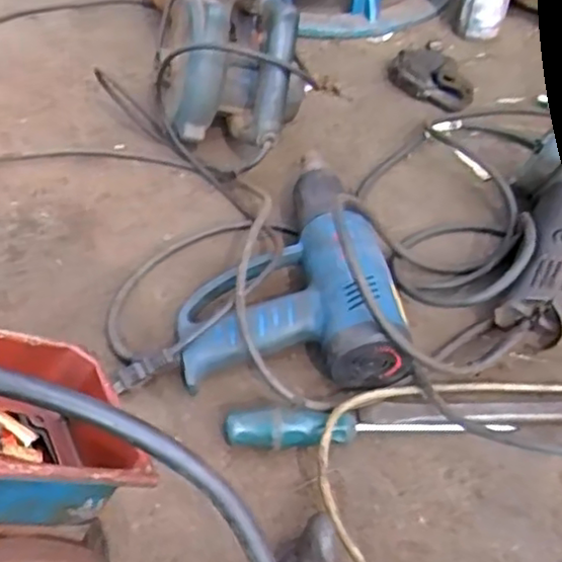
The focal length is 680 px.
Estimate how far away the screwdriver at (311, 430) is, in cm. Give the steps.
Opposite edges: (223, 428), (516, 428)
Actual size parallel to the image plane ≈ 22.1 cm
Size in pixels = 516 - 223 = 293 px
Distance = focal length * actual size / size in pixels = 680 * 22.1 / 293 = 51.3 cm
